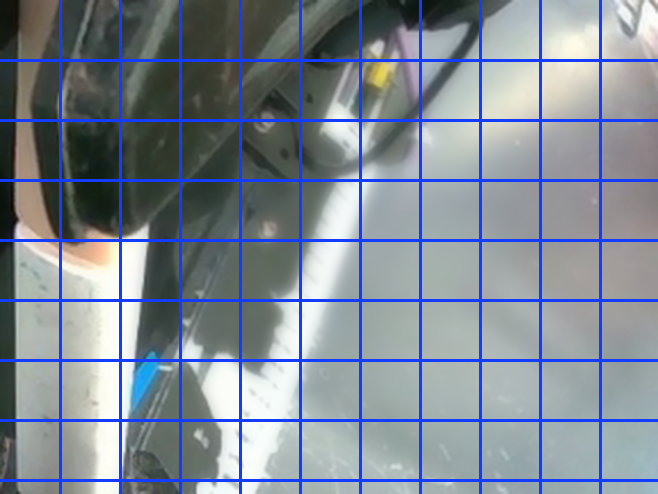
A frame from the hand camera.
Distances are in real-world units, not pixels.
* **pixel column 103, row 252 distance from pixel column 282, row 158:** 0.41 m.
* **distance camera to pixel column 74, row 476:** 0.11 m.
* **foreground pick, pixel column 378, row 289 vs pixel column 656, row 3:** Pixel column 378, row 289.
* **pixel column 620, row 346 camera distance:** 0.72 m.
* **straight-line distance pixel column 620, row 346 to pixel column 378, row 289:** 0.24 m.
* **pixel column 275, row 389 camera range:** 0.48 m.
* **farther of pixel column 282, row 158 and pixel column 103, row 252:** Pixel column 282, row 158.
